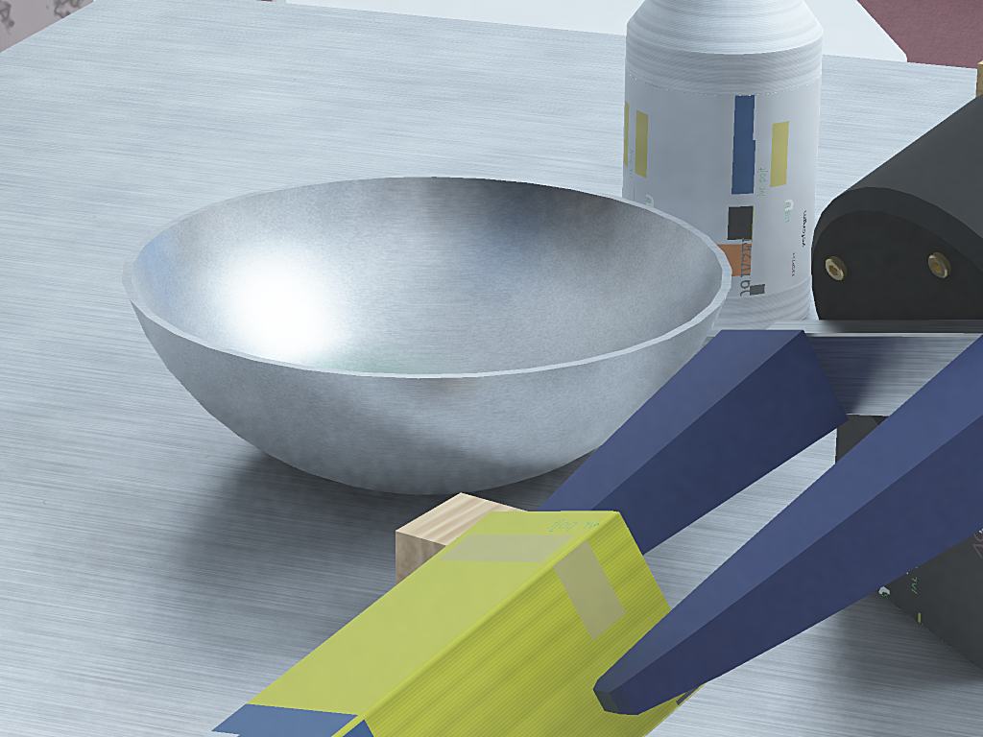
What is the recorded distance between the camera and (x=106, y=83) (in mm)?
1375

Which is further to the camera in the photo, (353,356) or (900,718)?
(353,356)

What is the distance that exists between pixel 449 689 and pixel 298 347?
49.5 centimetres

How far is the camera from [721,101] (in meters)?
1.05

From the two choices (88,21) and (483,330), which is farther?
(88,21)

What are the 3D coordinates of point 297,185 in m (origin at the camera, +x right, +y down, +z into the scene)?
(-0.066, -0.062, 1.050)

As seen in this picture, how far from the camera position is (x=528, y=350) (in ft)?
3.40

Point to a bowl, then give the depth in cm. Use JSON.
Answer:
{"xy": [425, 313], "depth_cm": 105.1}

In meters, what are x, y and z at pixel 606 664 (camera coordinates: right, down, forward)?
(0.021, 0.054, 0.563)

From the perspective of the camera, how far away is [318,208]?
105.1 centimetres

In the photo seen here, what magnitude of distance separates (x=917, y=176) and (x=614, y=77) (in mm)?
797

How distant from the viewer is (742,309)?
108.2 centimetres

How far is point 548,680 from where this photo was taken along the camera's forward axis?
21.89 inches

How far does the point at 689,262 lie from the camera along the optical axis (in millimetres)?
1004

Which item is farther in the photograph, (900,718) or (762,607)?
(900,718)

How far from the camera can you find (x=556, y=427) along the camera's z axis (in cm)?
91.3

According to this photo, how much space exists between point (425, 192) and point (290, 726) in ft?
1.73

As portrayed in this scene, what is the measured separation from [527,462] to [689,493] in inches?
12.06
